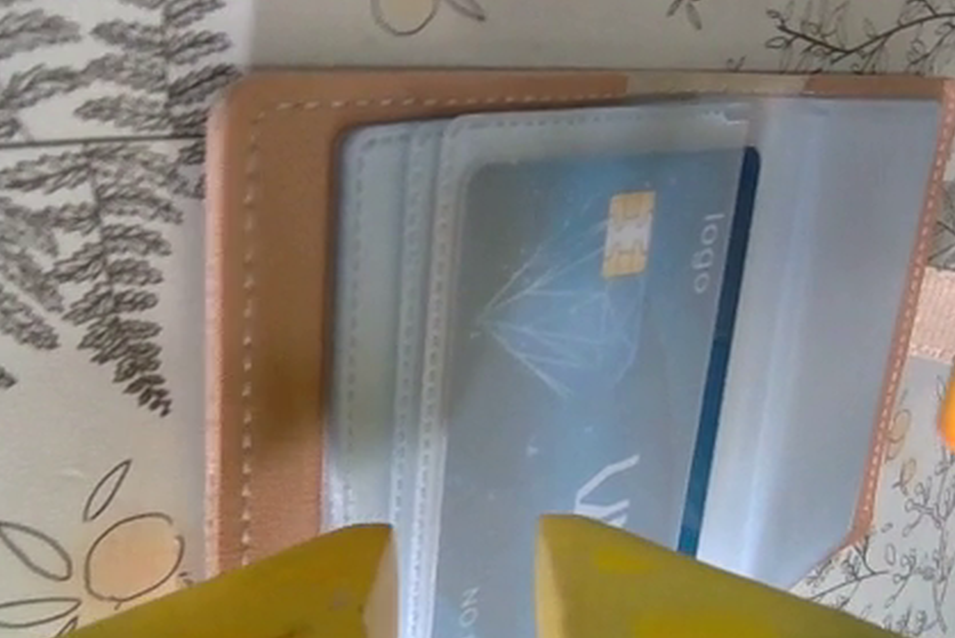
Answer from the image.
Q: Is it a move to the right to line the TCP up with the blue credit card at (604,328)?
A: yes
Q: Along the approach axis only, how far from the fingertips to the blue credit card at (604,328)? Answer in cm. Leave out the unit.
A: 3.2
